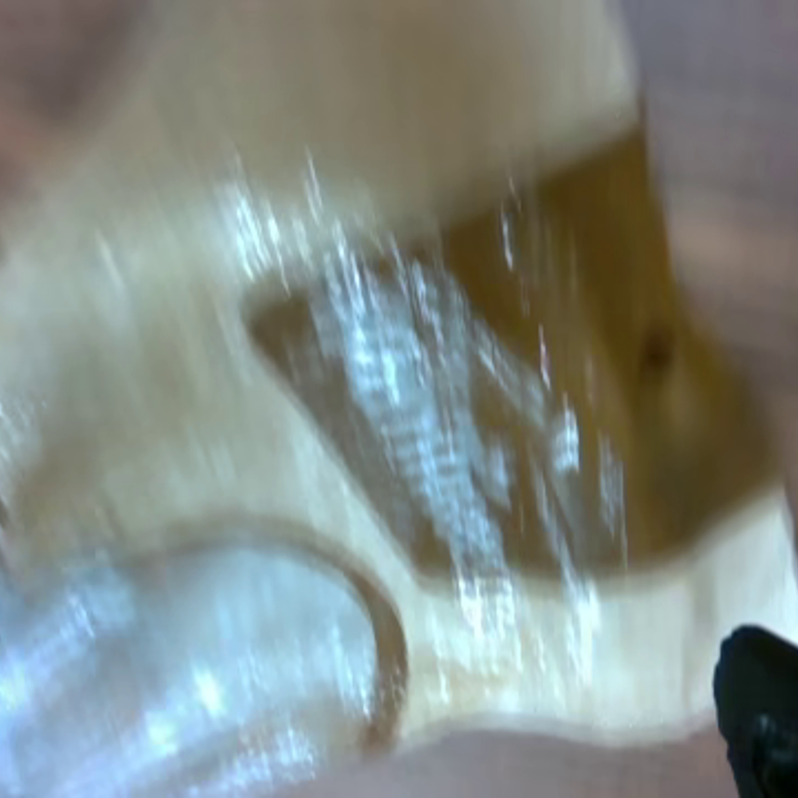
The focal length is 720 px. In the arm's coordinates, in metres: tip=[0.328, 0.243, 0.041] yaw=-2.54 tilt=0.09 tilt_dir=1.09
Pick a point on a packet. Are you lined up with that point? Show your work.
Packet: at (402, 422)
Where the gripper would land: (393, 471)
Gap right in the picture ≈ 0.001 m
Gap up in the picture ≈ 0.010 m
Picture right, in the arm's axes = (cos(yaw), sin(yaw)) = (cos(-2.54), sin(-2.54)) = (-0.824, -0.566)
Picture up, in the arm's axes = (-sin(yaw), cos(yaw)) = (0.566, -0.824)
Move = gap right × picture right + gap up × picture up = 0.001 × (-0.824, -0.566) + 0.010 × (0.566, -0.824) = (0.005, -0.009) m
Goal = tip + move = (0.328, 0.243) + (0.005, -0.009) = (0.333, 0.234) m
Length of the move = √(0.005² + (-0.009)²) = 0.010 m
Lined up (within 0.02 m)? 0.010 < 0.02, so yes
